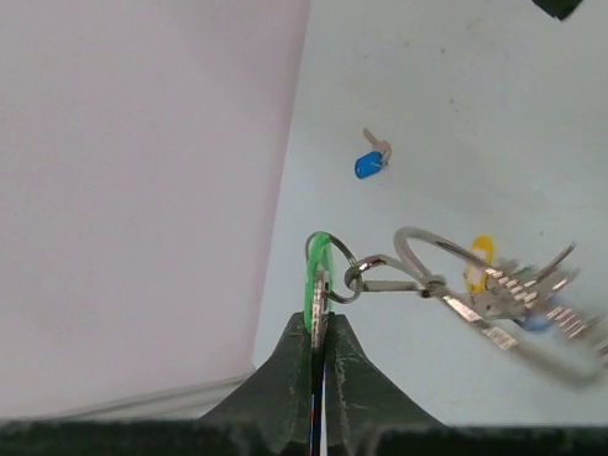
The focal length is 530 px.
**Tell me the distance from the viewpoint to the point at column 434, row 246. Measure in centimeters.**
Somewhere near 49.2 centimeters.

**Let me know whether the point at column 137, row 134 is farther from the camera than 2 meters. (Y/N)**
N

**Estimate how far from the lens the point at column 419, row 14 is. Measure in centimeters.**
About 50.0 centimeters.

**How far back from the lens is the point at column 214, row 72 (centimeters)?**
Maybe 64.9 centimeters.

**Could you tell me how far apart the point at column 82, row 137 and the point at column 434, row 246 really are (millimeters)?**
The distance is about 405 millimeters.

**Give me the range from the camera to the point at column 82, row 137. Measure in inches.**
It's about 24.0 inches away.

